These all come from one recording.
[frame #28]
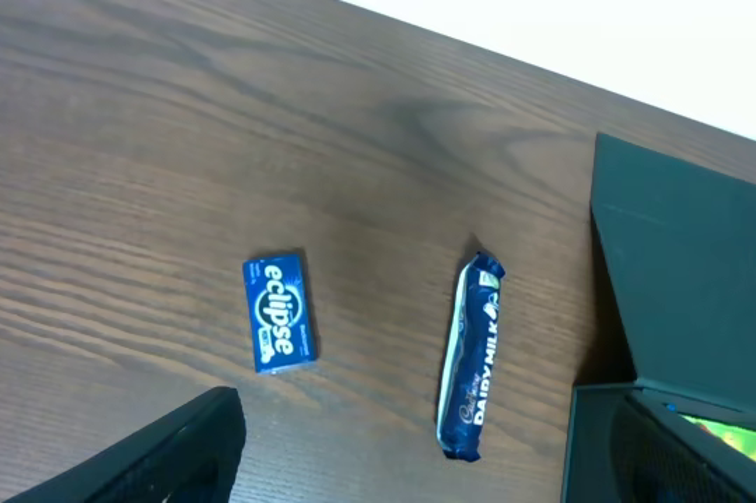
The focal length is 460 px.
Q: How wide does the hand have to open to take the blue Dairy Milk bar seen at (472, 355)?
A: 3.6 centimeters
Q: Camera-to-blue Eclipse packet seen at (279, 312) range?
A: 30.7 centimeters
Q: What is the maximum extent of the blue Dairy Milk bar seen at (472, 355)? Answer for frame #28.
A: 14.8 centimeters
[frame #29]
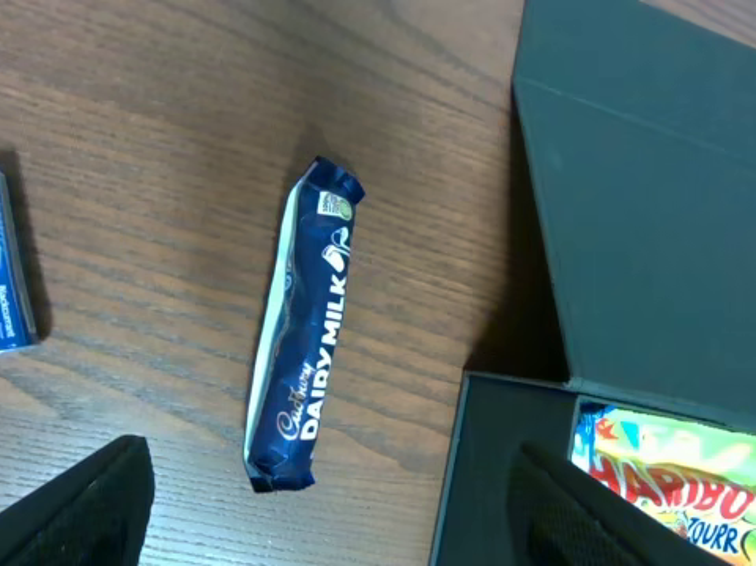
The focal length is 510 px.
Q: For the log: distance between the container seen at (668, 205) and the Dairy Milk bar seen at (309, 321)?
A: 20.1 centimeters
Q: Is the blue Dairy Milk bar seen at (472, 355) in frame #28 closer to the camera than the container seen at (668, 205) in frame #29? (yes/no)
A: No
